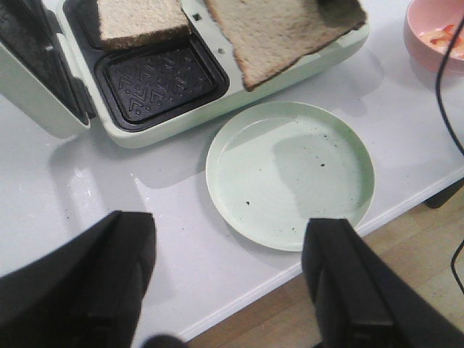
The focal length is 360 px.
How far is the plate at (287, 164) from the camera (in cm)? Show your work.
Real size ≈ 18.6 cm
Edges: (215, 205), (360, 141)
Size in the image = sqrt((360 - 215)^2 + (205 - 141)^2) = 158 px
Distance = focal length * real size / size in the image = 360 * 18.6 / 158 = 42.4 cm
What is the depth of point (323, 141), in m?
0.438
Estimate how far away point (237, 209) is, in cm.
39.6
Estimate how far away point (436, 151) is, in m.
0.434
